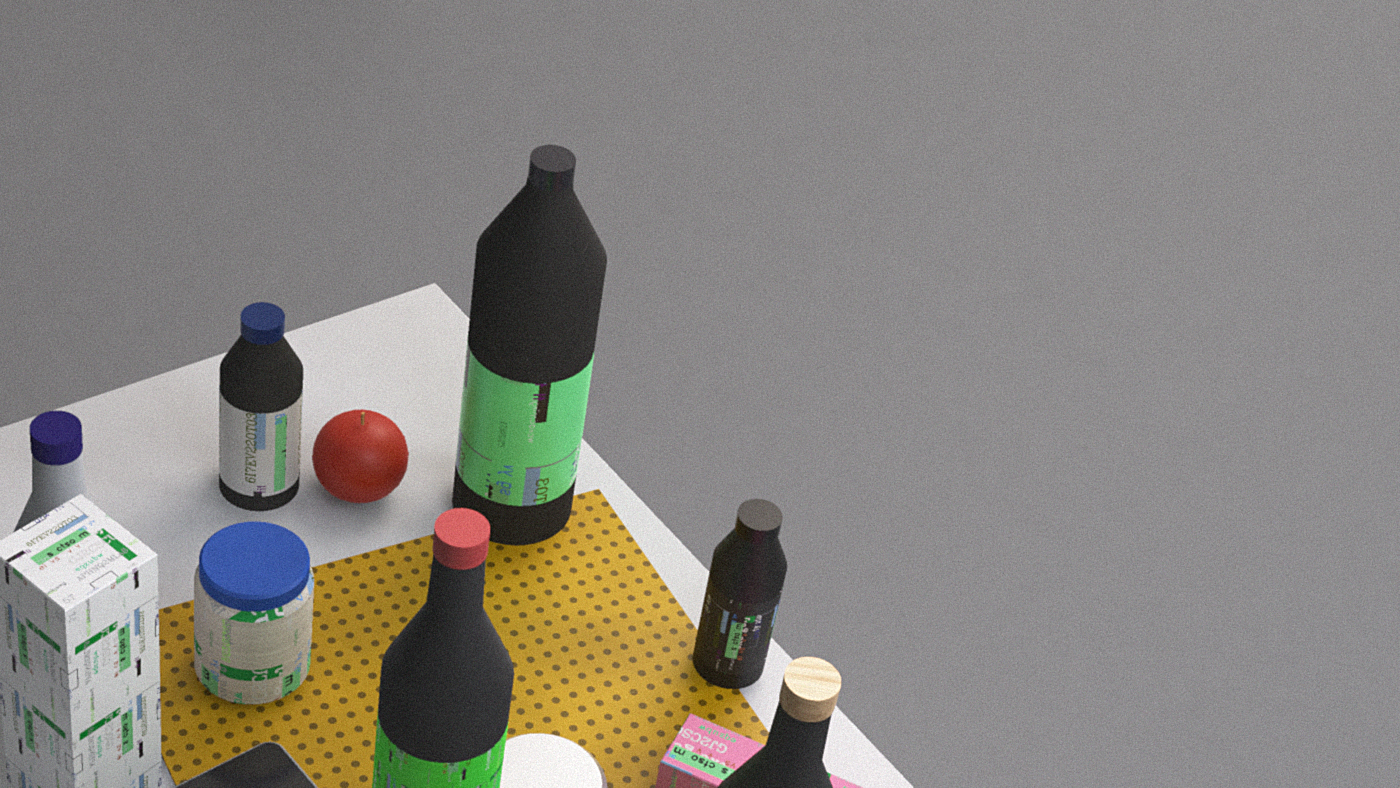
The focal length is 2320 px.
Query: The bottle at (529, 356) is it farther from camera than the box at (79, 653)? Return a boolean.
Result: true
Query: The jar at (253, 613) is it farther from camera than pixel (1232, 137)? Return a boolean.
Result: false
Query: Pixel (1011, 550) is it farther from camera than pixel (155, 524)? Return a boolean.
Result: true
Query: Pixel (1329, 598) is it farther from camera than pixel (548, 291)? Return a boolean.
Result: true
